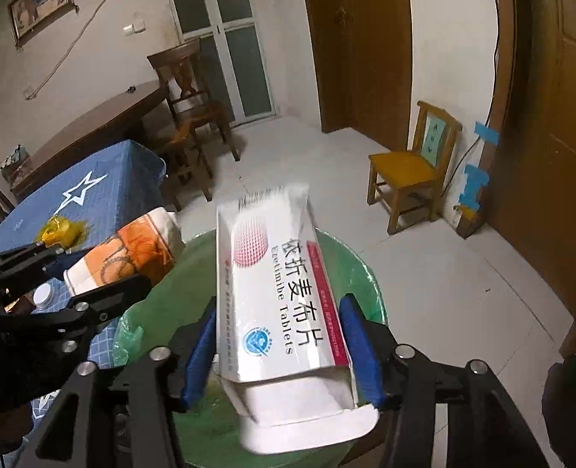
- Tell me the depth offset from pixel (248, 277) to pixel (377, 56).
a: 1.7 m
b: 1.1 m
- b
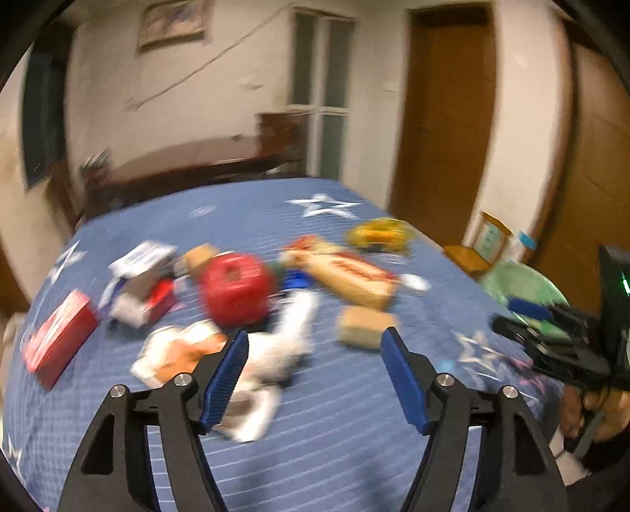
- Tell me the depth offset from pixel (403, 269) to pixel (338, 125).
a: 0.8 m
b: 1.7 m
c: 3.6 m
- b
